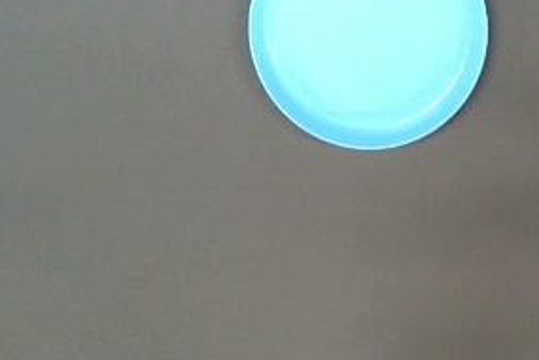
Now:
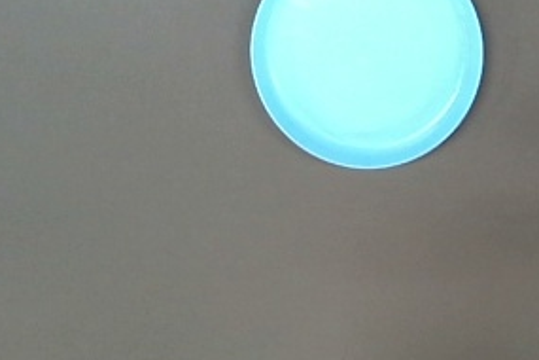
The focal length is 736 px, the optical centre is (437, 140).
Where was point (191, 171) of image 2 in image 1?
[189, 152]
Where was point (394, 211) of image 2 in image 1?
[396, 193]
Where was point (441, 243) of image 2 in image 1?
[444, 226]
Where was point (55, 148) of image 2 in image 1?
[49, 128]
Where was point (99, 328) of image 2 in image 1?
[96, 311]
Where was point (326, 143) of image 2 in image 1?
[326, 123]
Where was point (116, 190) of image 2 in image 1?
[112, 171]
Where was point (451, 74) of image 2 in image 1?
[454, 53]
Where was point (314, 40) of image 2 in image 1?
[314, 17]
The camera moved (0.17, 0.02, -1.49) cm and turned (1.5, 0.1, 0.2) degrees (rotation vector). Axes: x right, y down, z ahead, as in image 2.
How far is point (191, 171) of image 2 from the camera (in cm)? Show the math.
Match in image 1: (189, 152)
Lens distortion: small
With the camera's turn undone = (189, 152) rotated by (-1.5, -0.1, -0.2) degrees = (187, 172)
Disparity in x = 187 − 191 = -4 px, too small to triangulate
Estimated depth ≈ 61.8 cm
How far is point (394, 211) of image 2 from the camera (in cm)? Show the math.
Match in image 1: (396, 193)
Lens distortion: small
With the camera's turn undone = (396, 193) rotated by (-1.5, -0.1, -0.2) degrees = (395, 213)
Disparity in y = 213 − 211 = 2 px, too small to triangulate
Estimated depth ≈ 62.8 cm
